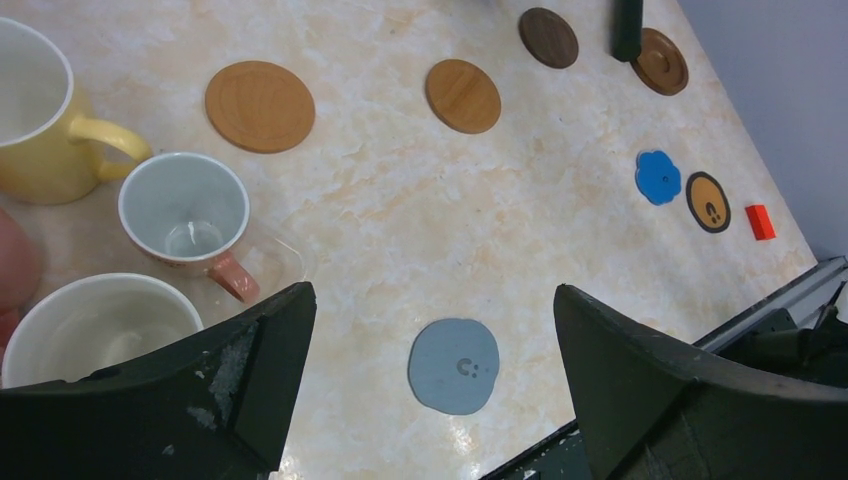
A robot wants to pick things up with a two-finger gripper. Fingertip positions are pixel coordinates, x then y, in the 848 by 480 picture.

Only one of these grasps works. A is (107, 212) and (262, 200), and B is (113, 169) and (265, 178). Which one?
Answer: A

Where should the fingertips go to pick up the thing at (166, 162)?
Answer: [[109, 217], [266, 218]]

